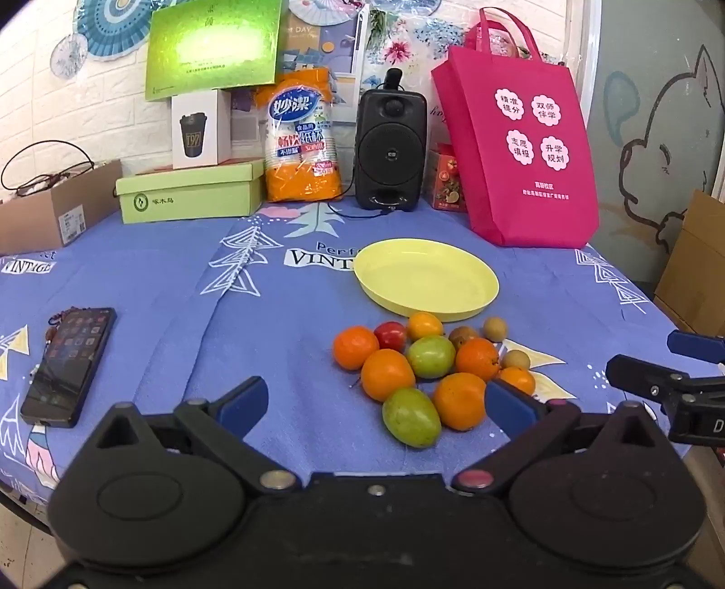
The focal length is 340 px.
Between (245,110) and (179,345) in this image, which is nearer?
(179,345)

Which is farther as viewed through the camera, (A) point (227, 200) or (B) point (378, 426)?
(A) point (227, 200)

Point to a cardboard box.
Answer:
(55, 208)

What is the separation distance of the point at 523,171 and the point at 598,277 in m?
0.24

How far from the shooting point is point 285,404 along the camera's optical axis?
9.93 inches

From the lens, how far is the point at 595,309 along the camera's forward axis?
1.368 feet

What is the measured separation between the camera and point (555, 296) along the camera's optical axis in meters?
0.44

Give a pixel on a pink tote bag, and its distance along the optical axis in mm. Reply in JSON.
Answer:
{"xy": [521, 149], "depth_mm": 554}

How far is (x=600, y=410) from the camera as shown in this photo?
0.25 meters

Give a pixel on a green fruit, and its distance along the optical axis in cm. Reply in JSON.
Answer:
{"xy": [411, 418], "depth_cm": 22.3}

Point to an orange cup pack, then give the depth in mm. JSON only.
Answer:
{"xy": [302, 140], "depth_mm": 585}

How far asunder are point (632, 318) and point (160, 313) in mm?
632

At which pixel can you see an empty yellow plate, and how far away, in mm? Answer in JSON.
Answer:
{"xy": [426, 276], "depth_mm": 445}

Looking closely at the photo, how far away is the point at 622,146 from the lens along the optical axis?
0.71m

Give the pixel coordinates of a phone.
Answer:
[68, 365]

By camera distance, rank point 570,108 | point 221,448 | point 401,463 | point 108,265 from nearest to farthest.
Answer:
1. point 221,448
2. point 401,463
3. point 108,265
4. point 570,108

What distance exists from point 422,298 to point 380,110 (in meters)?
0.37

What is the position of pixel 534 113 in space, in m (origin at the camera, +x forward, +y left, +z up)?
(0.559, -0.325, 0.381)

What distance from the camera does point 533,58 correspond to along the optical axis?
0.55 meters

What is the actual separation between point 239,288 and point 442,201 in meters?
0.44

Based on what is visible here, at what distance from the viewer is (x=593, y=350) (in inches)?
12.83

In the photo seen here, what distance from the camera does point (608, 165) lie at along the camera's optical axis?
29.13 inches

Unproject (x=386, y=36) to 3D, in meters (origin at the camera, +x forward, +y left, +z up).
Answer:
(0.546, -0.024, 0.549)
